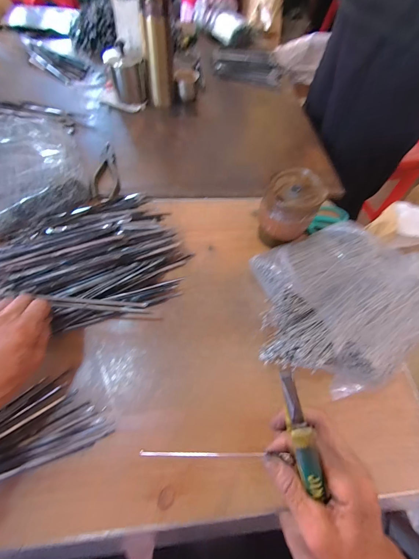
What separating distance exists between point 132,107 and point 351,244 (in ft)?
1.941

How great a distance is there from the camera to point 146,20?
50.0cm

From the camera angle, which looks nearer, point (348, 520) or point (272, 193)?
point (348, 520)

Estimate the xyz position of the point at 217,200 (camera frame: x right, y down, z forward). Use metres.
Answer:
(0.016, -0.156, 0.486)

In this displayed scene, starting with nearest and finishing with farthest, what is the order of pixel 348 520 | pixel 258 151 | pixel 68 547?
pixel 348 520 < pixel 68 547 < pixel 258 151

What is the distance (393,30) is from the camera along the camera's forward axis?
0.452m

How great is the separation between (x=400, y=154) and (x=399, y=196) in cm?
52.3

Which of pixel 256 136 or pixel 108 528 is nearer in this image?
pixel 108 528

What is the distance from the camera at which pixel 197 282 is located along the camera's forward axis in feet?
1.320

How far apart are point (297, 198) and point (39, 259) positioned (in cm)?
37.3

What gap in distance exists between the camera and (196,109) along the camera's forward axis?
2.189 ft

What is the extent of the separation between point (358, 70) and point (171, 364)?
0.687 m

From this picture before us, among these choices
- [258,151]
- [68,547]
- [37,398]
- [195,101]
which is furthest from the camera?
[195,101]

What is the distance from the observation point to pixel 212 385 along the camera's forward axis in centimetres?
33.0

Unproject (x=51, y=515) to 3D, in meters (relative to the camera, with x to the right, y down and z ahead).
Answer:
(-0.165, 0.246, 0.258)

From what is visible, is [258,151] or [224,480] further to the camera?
[258,151]

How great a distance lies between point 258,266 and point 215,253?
9.4 cm

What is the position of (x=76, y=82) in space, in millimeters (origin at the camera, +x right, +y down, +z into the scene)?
(-348, -514, 644)

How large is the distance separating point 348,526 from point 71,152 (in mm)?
624

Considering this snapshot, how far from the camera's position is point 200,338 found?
359mm

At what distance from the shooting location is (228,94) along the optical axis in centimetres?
66.9

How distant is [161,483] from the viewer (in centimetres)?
27.7

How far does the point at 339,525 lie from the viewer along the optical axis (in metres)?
0.184
